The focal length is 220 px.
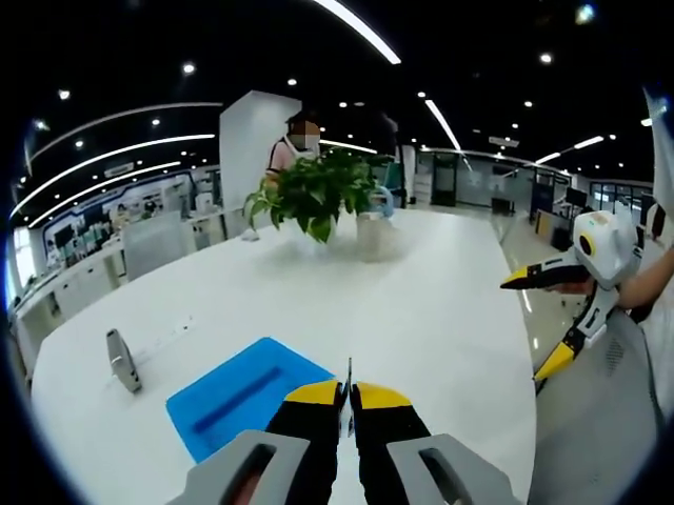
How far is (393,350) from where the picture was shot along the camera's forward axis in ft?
1.026

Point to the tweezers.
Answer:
(348, 369)

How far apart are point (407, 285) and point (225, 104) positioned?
433.7cm

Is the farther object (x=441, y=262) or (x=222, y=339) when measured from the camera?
(x=441, y=262)

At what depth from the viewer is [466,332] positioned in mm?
332

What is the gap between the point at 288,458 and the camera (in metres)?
0.044

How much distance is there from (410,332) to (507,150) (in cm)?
613.8

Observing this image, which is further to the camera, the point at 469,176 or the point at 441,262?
the point at 469,176

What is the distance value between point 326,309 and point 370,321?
3.53 inches

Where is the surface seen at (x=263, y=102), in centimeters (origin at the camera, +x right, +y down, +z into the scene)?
(-129.8, -261.6, 246.9)

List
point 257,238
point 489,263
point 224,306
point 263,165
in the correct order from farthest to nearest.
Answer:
point 263,165 > point 257,238 > point 489,263 > point 224,306

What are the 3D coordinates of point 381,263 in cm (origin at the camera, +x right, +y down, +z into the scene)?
(9.6, -2.5, 62.4)

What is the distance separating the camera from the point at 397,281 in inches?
20.52

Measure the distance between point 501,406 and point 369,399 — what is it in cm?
24.1

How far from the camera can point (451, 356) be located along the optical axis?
0.288 metres

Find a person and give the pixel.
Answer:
(298, 141)

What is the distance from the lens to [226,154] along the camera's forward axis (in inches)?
119.93

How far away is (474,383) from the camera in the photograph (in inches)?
9.25

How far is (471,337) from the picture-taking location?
32.0 cm

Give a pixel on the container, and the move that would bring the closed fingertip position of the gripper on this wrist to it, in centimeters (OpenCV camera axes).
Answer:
(242,405), offset (-13.5, 10.8, 10.2)
